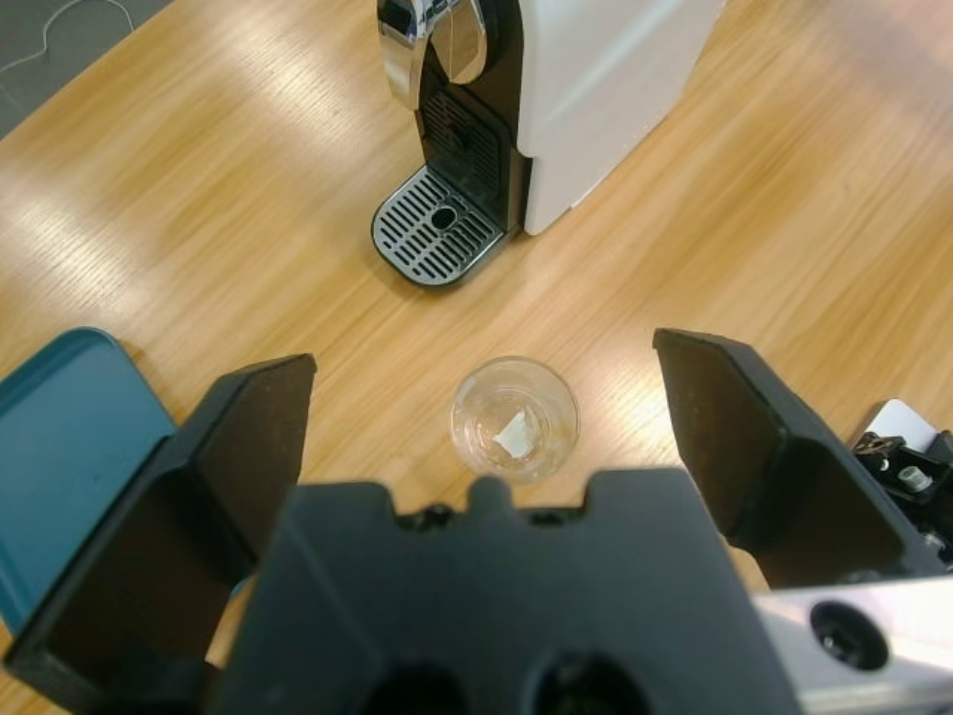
<question>Up or down in the image: which way must the perforated drip grate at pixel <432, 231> move to reach the blue tray at pixel <81, 416>?</question>
<answer>down</answer>
<question>If the perforated drip grate were picked up and set down at the blue tray at pixel <81, 416>, which way would it have moved across the image: left or right?</question>
<answer>left</answer>
<question>Is the width of the perforated drip grate greater than 14 cm?</question>
<answer>no</answer>
